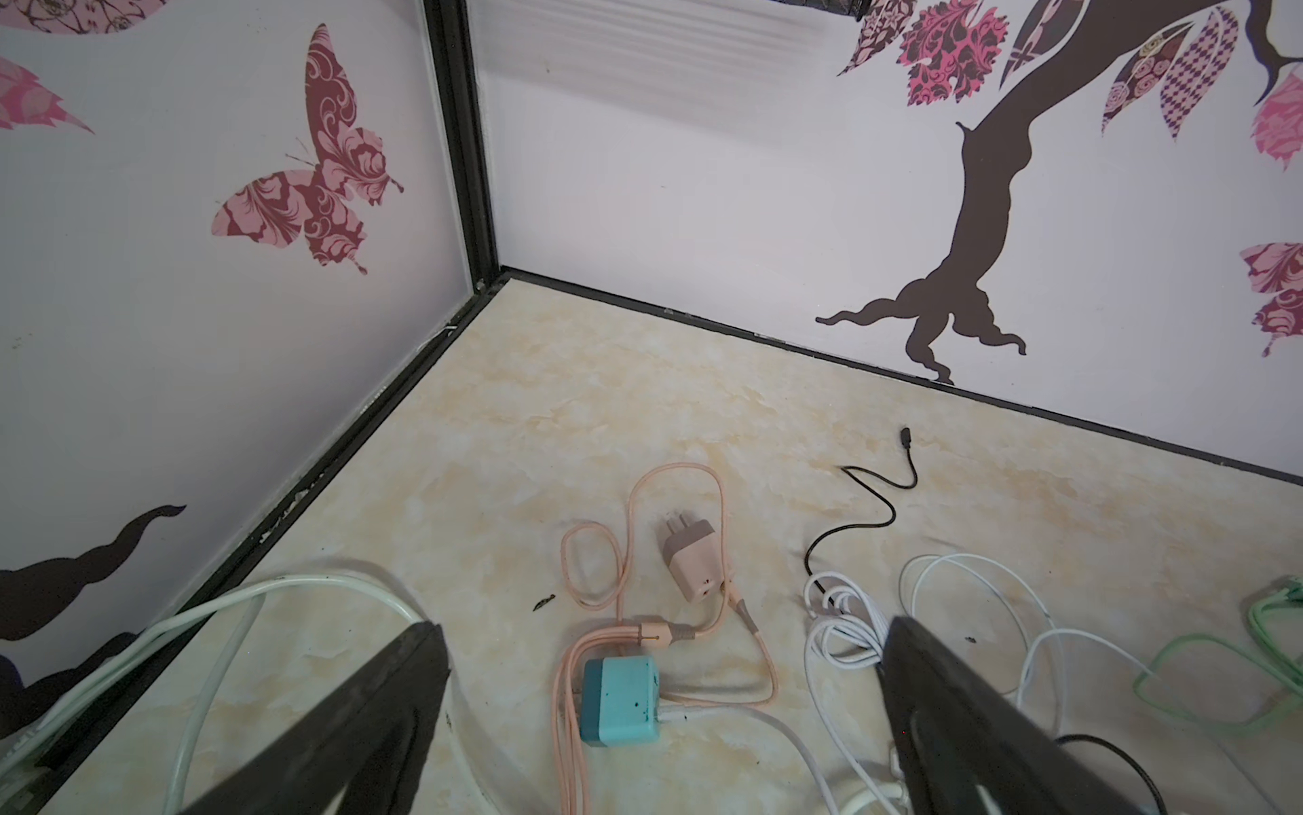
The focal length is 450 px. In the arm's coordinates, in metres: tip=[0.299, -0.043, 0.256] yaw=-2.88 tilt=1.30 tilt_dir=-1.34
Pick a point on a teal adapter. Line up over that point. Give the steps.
Teal adapter: pixel (621, 680)
Where the gripper would land: below the picture
Error right in the picture ≈ 0.005 m
Error up in the picture ≈ 0.061 m
Picture right, in the arm's axes = (cos(yaw), sin(yaw)) = (cos(-2.88), sin(-2.88)) = (-0.966, -0.259)
Picture up, in the arm's axes = (-sin(yaw), cos(yaw)) = (0.259, -0.966)
Move = error right × picture right + error up × picture up = 0.005 × (-0.966, -0.259) + 0.061 × (0.259, -0.966) = (0.011, -0.060) m
New position = tip + move = (0.299, -0.043) + (0.011, -0.060) = (0.310, -0.103) m
Length of the move = √(0.011² + (-0.060)²) = 0.061 m
Lined up to begin with (within 0.02 m)? 0.061 ≥ 0.02, so no
